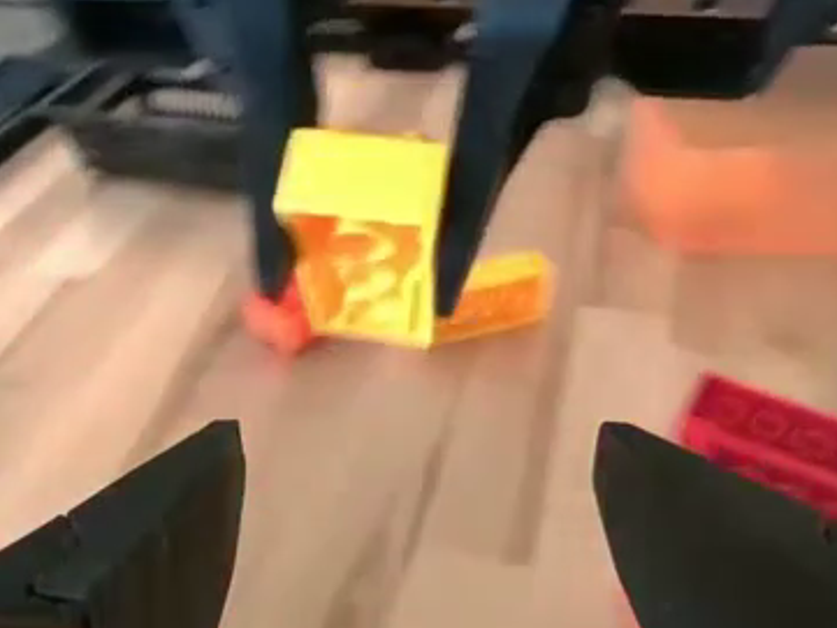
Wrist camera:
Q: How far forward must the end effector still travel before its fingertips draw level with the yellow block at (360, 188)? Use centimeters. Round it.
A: ~5 cm
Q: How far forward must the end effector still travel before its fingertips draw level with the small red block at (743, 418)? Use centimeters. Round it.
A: ~17 cm
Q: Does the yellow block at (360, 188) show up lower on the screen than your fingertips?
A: no
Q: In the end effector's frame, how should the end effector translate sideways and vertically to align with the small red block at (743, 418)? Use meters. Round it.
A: right: 0.14 m / down: 0.08 m
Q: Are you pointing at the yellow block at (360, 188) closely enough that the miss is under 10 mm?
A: no
